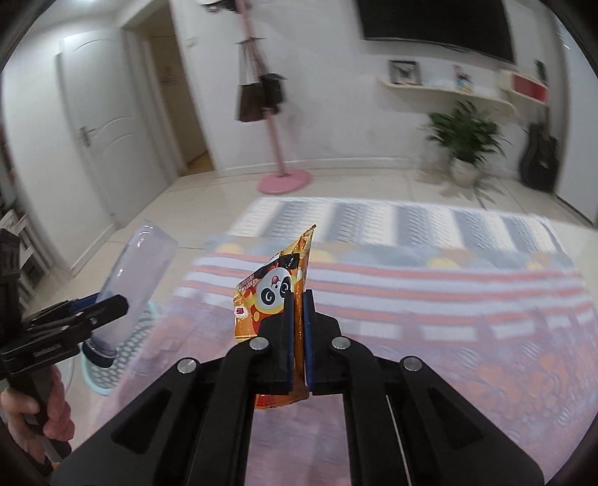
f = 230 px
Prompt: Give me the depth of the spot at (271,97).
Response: Approx. 1136 mm

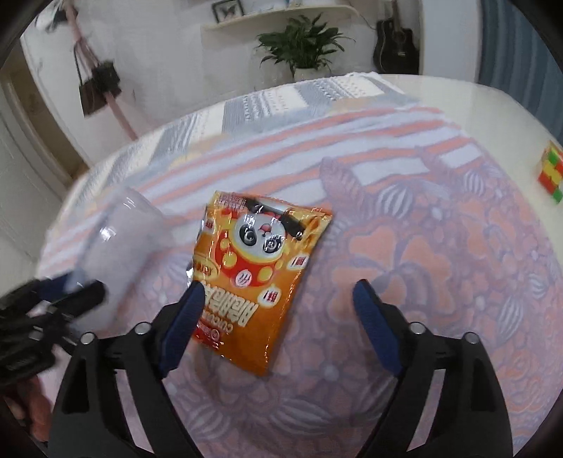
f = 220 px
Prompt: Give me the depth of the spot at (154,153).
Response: Approx. 279 mm

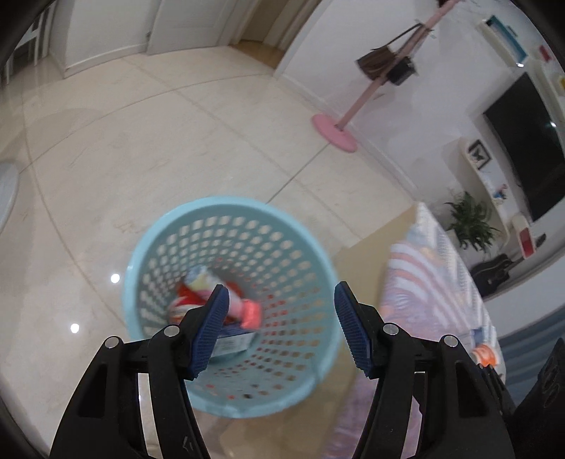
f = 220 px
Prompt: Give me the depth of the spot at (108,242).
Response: Approx. 446 mm

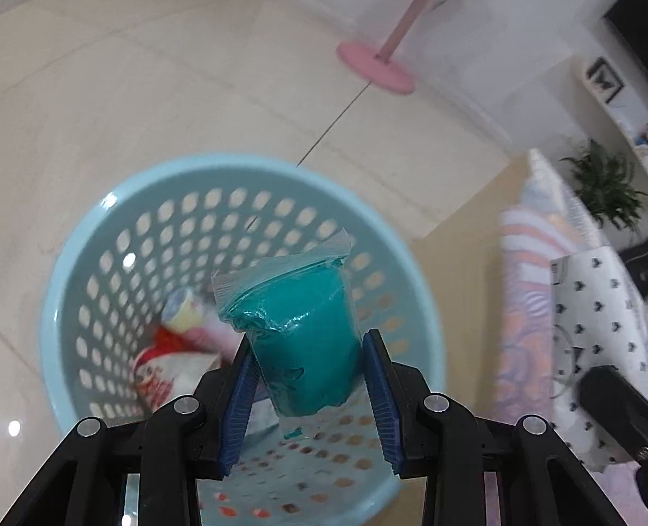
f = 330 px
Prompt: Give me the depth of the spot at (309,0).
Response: Approx. 1281 mm

